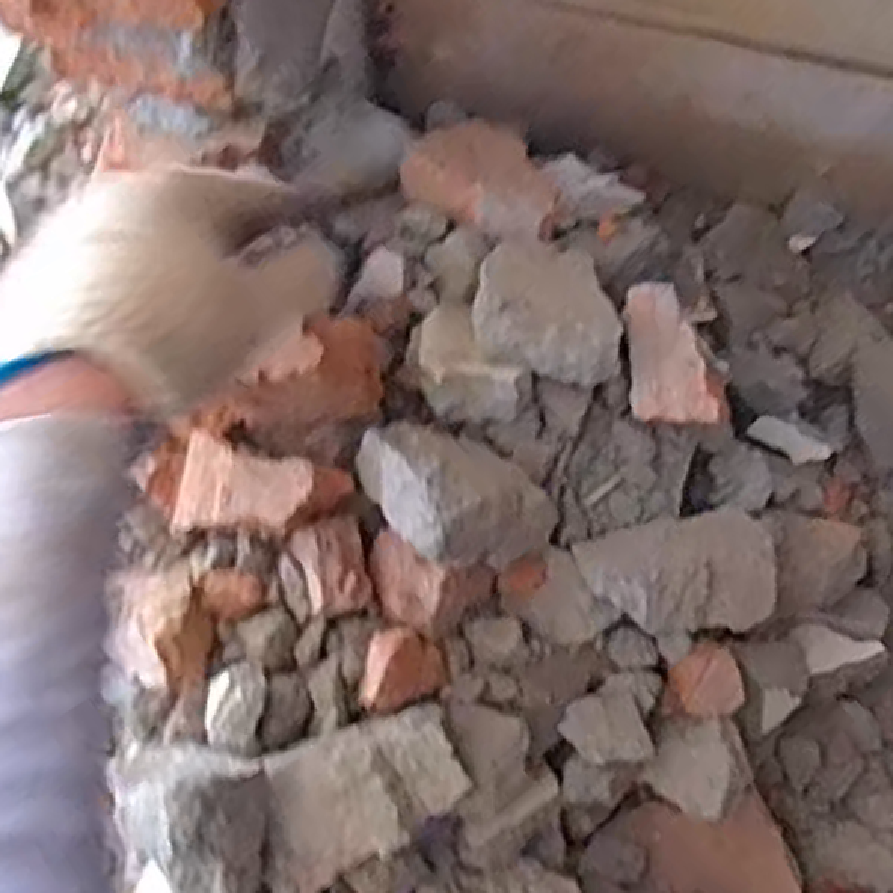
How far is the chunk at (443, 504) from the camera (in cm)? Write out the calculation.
Edges: (354, 460), (555, 525)
Real size ≈ 9.5 cm
Size in the image = √((555 - 354)² + (525 - 460)²) = 211 px
Focal length ≈ 1050 px
Distance from the camera = focal length · real size / size in the image = 1050 · 9.5 / 211 = 47.3 cm
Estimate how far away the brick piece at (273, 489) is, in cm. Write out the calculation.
Edges: (186, 446), (354, 491)
Real size ≈ 8.0 cm
Size in the image = √((354 - 186)² + (491 - 446)²) = 174 px
Distance from the camera = focal length · real size / size in the image = 1050 · 8.0 / 174 = 48.3 cm
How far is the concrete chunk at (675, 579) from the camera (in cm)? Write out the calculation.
Edges: (588, 586), (777, 555)
Real size ≈ 9.5 cm
Size in the image = √((777 - 588)² + (586 - 555)²) = 192 px
Distance from the camera = focal length · real size / size in the image = 1050 · 9.5 / 192 = 52.0 cm
